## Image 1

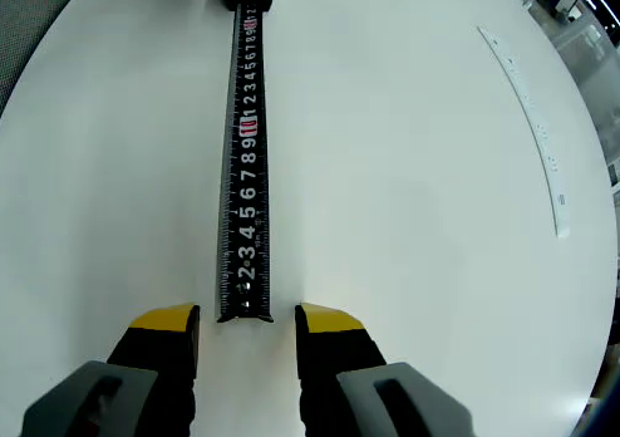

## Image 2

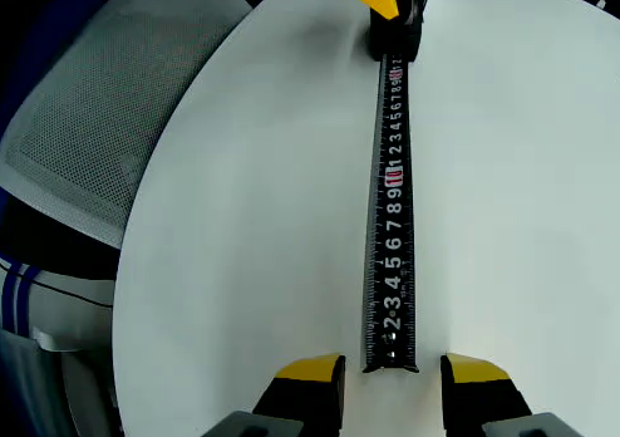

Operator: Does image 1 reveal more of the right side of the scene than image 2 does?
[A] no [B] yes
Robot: B
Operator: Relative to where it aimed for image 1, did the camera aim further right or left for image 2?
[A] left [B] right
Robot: A
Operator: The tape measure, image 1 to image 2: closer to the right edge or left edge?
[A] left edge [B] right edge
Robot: B
